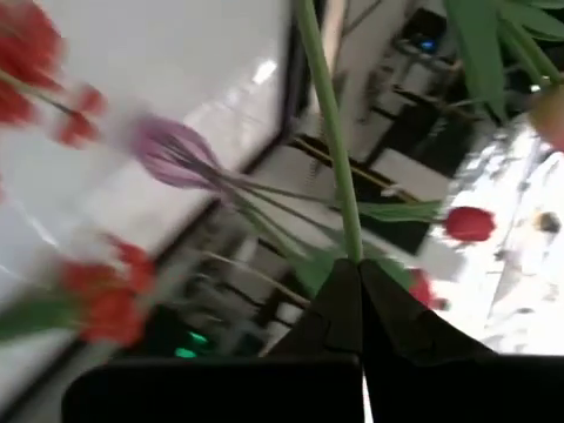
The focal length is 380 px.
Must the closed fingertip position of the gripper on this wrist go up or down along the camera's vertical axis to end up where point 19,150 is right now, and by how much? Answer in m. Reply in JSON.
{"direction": "up", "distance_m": 0.063}

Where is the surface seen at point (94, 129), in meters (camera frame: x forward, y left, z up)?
(0.344, 0.160, 0.070)

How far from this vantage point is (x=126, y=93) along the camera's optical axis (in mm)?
357

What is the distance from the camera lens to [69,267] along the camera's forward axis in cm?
39.6

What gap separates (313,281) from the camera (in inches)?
13.39

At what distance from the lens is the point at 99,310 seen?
0.418 metres

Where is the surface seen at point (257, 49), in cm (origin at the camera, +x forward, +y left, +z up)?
(50.5, 3.0, 21.3)

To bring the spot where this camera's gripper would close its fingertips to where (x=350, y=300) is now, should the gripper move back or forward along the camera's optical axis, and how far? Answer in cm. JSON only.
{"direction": "back", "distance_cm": 3.1}

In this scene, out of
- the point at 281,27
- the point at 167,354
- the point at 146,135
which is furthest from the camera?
the point at 167,354

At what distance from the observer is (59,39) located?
27.6cm

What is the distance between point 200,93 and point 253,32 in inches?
4.14

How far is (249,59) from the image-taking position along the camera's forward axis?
502mm

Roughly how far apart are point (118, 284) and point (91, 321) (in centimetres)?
4.6

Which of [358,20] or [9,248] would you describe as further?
[358,20]

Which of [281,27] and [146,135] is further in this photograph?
[281,27]

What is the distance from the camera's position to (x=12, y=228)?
327mm

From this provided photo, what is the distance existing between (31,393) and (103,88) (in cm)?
34.9

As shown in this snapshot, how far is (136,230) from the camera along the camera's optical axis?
0.488 m

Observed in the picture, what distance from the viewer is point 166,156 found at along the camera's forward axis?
37.2 centimetres

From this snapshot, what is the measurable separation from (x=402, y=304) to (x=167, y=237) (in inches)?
20.59

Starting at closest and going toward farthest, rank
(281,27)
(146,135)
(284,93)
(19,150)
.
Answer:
(19,150), (146,135), (281,27), (284,93)

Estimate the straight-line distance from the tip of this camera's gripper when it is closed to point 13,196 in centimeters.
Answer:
30.8

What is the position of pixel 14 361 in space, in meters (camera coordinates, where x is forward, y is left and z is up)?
(0.414, 0.272, -0.153)

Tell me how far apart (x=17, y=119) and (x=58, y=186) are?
0.125m

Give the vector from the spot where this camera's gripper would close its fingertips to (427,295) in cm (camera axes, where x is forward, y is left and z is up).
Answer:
(24.4, -11.8, -6.2)

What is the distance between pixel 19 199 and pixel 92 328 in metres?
0.176

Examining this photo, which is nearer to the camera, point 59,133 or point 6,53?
point 6,53
